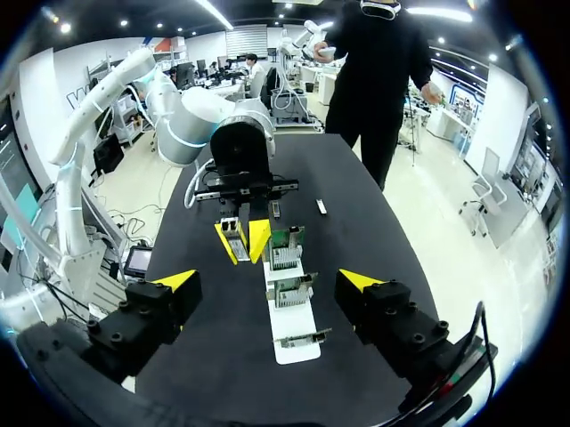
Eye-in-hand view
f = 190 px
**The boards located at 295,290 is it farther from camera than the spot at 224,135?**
Yes

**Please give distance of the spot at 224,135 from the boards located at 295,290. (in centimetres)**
21.8 cm

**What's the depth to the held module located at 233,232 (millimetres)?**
142 mm

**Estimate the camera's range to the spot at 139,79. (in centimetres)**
35.2 cm

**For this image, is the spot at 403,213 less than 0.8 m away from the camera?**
No

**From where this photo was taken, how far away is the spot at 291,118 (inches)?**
98.6 in

